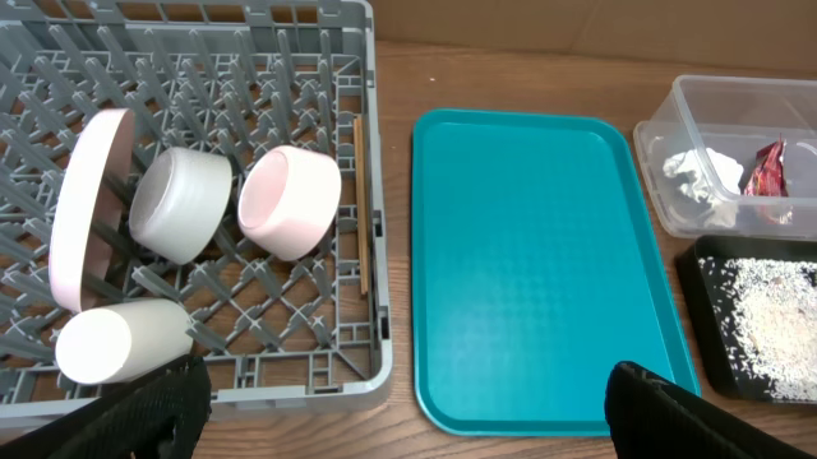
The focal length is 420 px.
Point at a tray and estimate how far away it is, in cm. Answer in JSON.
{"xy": [543, 297], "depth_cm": 47.7}
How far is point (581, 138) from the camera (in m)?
0.592
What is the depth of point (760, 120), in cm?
59.8
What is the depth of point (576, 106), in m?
0.624
